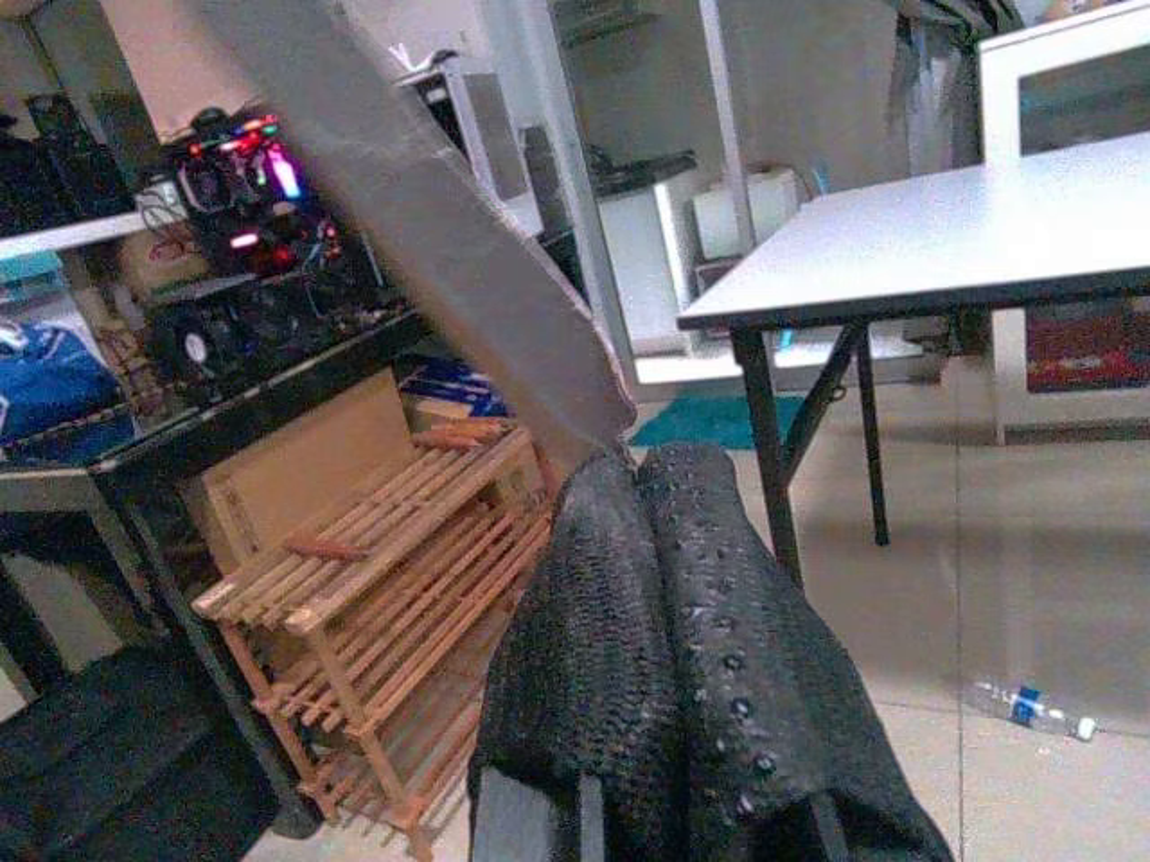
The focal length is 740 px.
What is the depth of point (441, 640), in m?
1.111
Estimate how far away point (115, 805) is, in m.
0.968
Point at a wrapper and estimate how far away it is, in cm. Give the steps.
Pixel: (428, 211)
Endpoints: (370, 239), (460, 165)
Apparent size = sqrt((460 - 370)^2 + (239 - 165)^2) = 117 px
Actual size: about 1.6 cm
Depth = focal length * actual size / apparent size = 740 * 1.6 / 117 = 10.1 cm
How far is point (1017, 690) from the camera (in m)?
1.069
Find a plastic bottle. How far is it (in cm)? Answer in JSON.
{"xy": [1035, 706], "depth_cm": 103.6}
